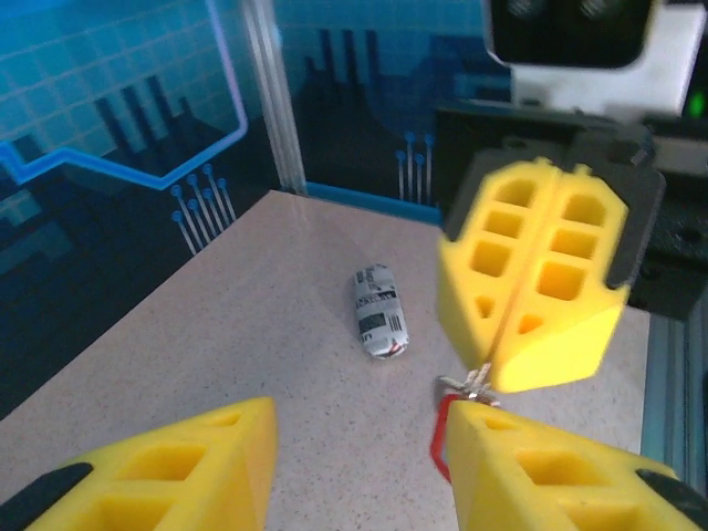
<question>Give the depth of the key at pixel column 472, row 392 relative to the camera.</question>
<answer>Approx. 11 cm</answer>
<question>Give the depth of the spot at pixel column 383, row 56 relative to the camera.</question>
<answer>Approx. 68 cm</answer>
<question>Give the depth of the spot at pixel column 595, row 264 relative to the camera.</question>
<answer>Approx. 11 cm</answer>
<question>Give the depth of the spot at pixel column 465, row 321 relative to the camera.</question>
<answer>Approx. 11 cm</answer>
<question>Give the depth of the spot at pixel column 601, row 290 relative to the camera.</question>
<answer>Approx. 11 cm</answer>
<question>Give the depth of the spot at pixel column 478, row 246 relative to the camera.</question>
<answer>Approx. 12 cm</answer>
